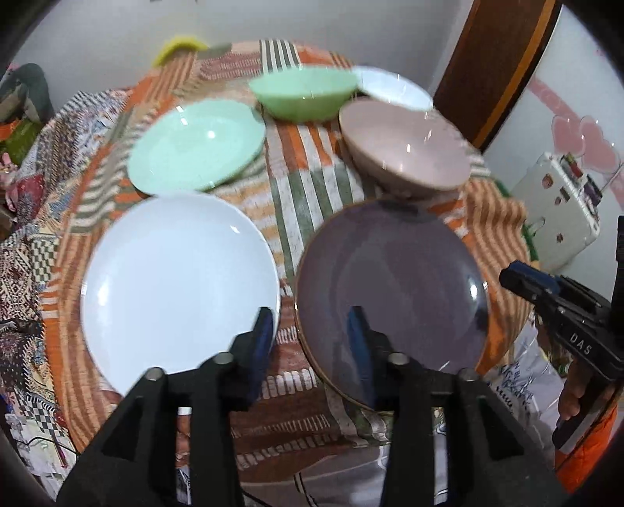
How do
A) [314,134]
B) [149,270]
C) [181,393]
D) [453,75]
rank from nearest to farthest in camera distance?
1. [181,393]
2. [149,270]
3. [314,134]
4. [453,75]

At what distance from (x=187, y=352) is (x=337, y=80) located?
37.2 centimetres

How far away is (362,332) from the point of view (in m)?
0.097

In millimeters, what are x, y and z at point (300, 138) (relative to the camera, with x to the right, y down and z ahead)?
(-14, -124, 242)

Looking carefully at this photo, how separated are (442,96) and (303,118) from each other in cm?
223.2

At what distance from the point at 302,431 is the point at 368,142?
298mm

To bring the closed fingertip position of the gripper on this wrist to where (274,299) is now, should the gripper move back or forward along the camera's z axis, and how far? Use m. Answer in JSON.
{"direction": "forward", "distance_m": 0.046}

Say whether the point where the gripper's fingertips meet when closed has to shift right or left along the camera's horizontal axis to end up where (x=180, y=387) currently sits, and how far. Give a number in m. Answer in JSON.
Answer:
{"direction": "left", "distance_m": 0.046}

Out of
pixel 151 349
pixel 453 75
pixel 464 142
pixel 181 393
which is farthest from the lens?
pixel 453 75

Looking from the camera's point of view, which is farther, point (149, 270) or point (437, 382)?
point (149, 270)

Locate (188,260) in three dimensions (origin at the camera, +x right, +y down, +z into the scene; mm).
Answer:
(-108, 7, 188)

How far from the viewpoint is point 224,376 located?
7.0 cm

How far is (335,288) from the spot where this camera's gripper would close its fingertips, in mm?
55

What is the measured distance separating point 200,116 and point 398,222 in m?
0.303

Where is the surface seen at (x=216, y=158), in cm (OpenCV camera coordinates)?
(-11.4, -10.9, 25.1)

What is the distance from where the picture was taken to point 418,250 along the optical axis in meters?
0.208

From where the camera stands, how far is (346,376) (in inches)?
5.95

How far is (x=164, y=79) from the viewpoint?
0.434m

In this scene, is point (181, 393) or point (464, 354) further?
point (464, 354)

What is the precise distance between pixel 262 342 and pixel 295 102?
0.244 m

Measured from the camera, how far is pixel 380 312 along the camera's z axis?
0.181 metres

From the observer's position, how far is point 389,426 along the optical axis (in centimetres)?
14.7

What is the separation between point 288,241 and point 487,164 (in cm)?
143.8

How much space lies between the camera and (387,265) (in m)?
0.200

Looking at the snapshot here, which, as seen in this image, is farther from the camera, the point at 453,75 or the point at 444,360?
the point at 453,75

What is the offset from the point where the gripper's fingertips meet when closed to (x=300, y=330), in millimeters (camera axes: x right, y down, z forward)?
(-9, 20, 31)

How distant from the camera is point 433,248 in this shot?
0.210 meters
